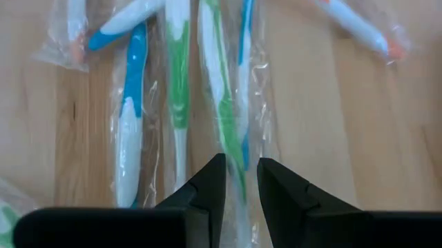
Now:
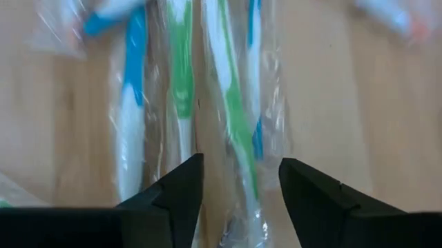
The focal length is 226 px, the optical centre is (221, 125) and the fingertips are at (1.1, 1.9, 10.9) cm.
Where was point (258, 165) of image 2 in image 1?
[247, 172]
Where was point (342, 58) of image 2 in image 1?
[328, 74]
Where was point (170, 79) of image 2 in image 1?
[168, 92]
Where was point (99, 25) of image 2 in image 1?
[103, 40]
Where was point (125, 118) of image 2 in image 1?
[124, 129]
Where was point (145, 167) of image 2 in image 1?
[141, 174]
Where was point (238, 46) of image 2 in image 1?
[231, 64]
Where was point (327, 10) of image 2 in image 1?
[314, 31]
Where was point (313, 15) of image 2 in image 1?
[301, 35]
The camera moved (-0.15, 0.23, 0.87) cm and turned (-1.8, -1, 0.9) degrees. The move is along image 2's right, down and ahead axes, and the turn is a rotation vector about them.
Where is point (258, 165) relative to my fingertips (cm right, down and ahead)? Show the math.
In image 1: (247, 172)
Lens distortion: small
Corrected for the turn = (247, 172) rotated by (1.8, 1, -0.9) degrees = (252, 164)
Disparity in x = 252 - 258 = -6 px, too small to triangulate
Depth by eye ~ 12.3 cm
Right of the camera = (x - centre x) * depth / focal length = (258 - 221) * 12.3 / 226 = 2.0 cm
Down from the camera = (y - centre y) * depth / focal length = (165 - 125) * 12.3 / 226 = 2.2 cm
Offset = (right, down, depth) - fingertips = (2.0, 2.2, 12.3) - (1.1, 1.9, 10.9) = (0.9, 0.3, 1.4) cm
If I closed now, would that point be between the fingertips? maybe
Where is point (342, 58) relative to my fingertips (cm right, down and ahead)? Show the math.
In image 1: (328, 74)
Lens distortion: small
Corrected for the turn = (328, 74) rotated by (1.8, 1, -0.9) degrees = (333, 64)
Disparity in x = 333 - 342 = -9 px, too small to triangulate
Depth by eye ~ 13.3 cm
Right of the camera = (x - centre x) * depth / focal length = (342 - 221) * 13.3 / 226 = 7.1 cm
Down from the camera = (y - centre y) * depth / focal length = (58 - 125) * 13.3 / 226 = -3.9 cm
Offset = (right, down, depth) - fingertips = (7.1, -3.9, 13.3) - (1.1, 1.9, 10.9) = (6.0, -5.8, 2.4) cm
If I closed now, would that point be between the fingertips? no
